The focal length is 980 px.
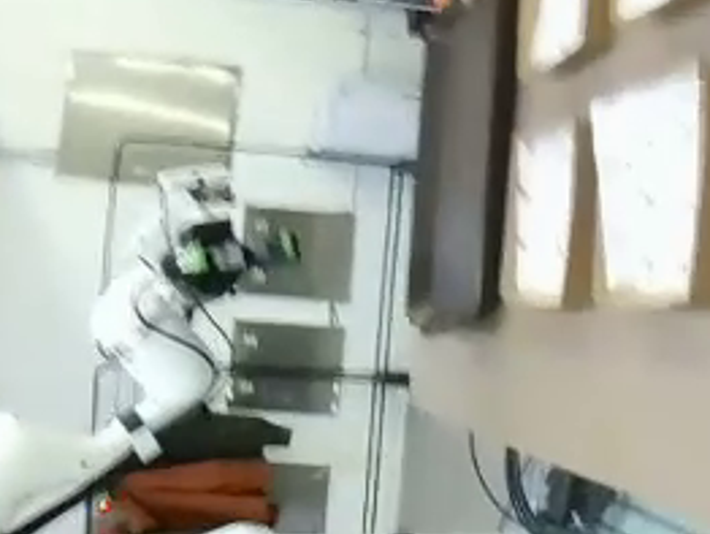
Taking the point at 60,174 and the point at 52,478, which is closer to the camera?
the point at 52,478

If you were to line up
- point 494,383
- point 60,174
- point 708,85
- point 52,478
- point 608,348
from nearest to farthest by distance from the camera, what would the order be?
point 708,85, point 608,348, point 494,383, point 52,478, point 60,174

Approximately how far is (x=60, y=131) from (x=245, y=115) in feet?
2.764

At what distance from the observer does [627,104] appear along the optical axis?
0.635 meters

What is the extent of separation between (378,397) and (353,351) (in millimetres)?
236

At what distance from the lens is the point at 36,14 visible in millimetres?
4310

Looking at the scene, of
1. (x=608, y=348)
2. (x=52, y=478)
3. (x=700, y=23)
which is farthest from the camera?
(x=52, y=478)

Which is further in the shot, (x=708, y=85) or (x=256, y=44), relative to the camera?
(x=256, y=44)

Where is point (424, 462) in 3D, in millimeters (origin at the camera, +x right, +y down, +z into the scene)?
(299, 844, 4199)

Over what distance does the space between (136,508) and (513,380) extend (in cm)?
332.2

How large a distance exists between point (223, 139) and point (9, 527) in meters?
3.572

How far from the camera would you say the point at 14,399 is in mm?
4116

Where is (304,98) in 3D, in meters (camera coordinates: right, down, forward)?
(-0.232, -0.778, 4.508)

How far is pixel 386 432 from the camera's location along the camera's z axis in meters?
4.414

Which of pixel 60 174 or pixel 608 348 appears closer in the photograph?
pixel 608 348

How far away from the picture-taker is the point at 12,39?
14.022ft

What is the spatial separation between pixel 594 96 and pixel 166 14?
156.12 inches

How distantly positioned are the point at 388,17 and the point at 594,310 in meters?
4.082

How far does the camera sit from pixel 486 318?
955 millimetres

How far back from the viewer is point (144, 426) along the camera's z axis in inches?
42.54

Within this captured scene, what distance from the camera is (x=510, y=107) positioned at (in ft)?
3.051

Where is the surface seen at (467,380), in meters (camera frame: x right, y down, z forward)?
(0.117, 0.118, 1.013)

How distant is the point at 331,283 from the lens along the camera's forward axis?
4.447 meters
